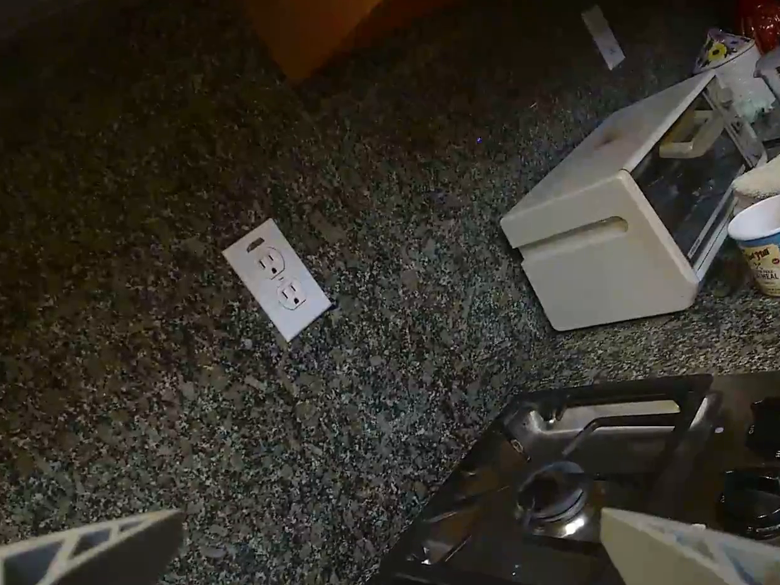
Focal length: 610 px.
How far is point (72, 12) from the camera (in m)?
0.516
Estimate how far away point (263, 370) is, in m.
0.613
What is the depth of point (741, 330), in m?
0.615
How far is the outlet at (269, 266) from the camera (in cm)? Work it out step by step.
Real size ~ 11.0 cm
Endpoints: (246, 234), (309, 322)
Size in pixels = sqrt((309 - 246)**2 + (322 - 234)**2) = 108 px
Distance = focal length * real size / size in pixels = 610 * 11.0 / 108 = 62.1 cm
